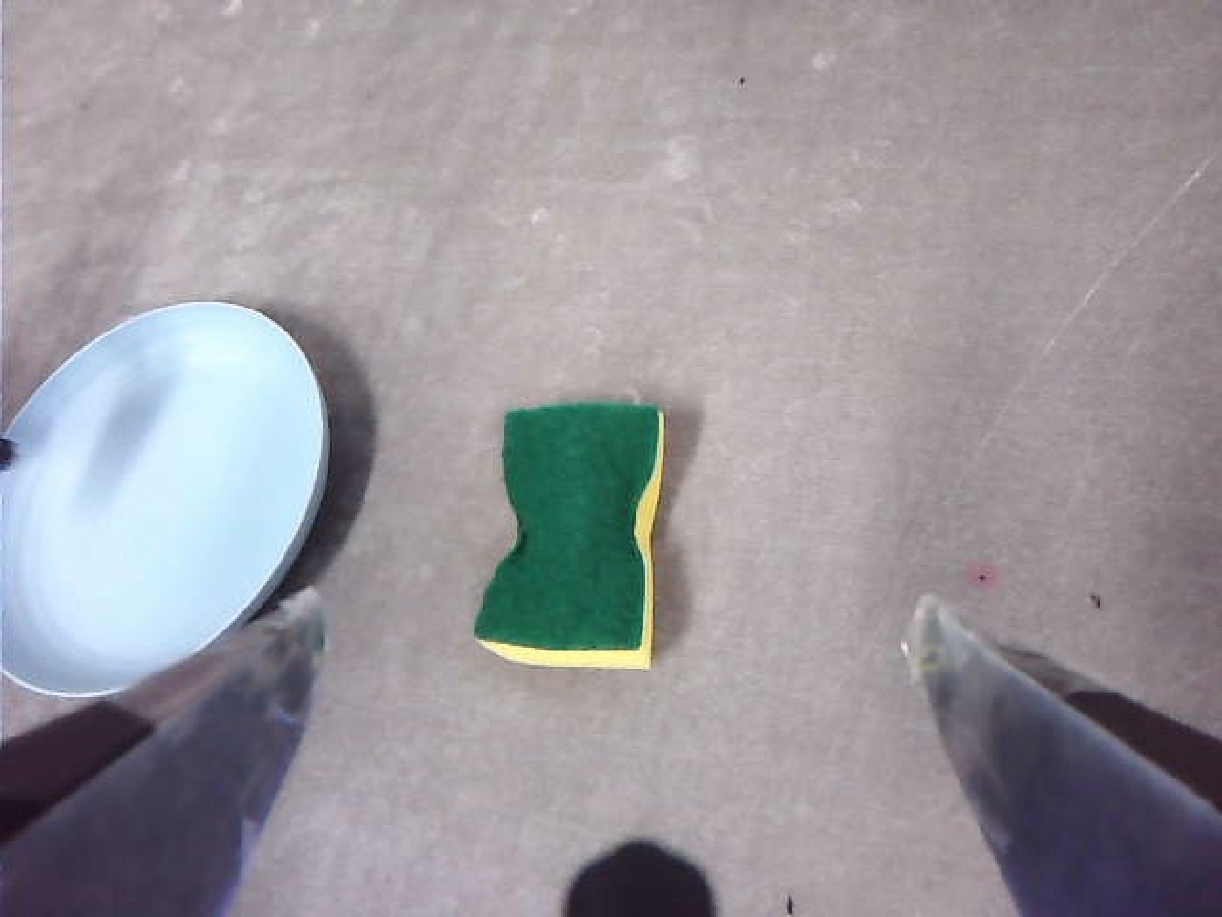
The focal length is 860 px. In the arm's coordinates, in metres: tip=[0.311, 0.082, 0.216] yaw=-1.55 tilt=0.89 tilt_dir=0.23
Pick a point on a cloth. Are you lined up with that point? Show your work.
Cloth: pixel (569, 533)
Where the gripper would land if it went straight down: (759, 791)
Error right in the picture ≈ -0.064 m
Error up in the picture ≈ 0.089 m
Picture right, in the arm's axes = (cos(yaw), sin(yaw)) = (cos(-1.55), sin(-1.55)) = (0.021, -1.000)
Picture up, in the arm's axes = (-sin(yaw), cos(yaw)) = (1.000, 0.021)
Move = error right × picture right + error up × picture up = -0.064 × (0.021, -1.000) + 0.089 × (1.000, 0.021) = (0.088, 0.066) m
Target = tip + move = (0.311, 0.082) + (0.088, 0.066) = (0.399, 0.148) m
Length of the move = √(0.088² + 0.066²) = 0.110 m
Lined up (within 0.02 m)? 0.110 ≥ 0.02, so no
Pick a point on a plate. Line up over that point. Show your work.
Plate: pixel (155, 493)
Where the gripper would land if it went straight down: (759, 791)
Error right in the picture ≈ -0.294 m
Error up in the picture ≈ 0.145 m
Picture right, in the arm's axes = (cos(yaw), sin(yaw)) = (cos(-1.55), sin(-1.55)) = (0.021, -1.000)
Picture up, in the arm's axes = (-sin(yaw), cos(yaw)) = (1.000, 0.021)
Move = error right × picture right + error up × picture up = -0.294 × (0.021, -1.000) + 0.145 × (1.000, 0.021) = (0.139, 0.297) m
Target = tip + move = (0.311, 0.082) + (0.139, 0.297) = (0.450, 0.379) m
Length of the move = √(0.139² + 0.297²) = 0.328 m
Lined up before moving (within 0.02 m)? 0.328 ≥ 0.02, so no
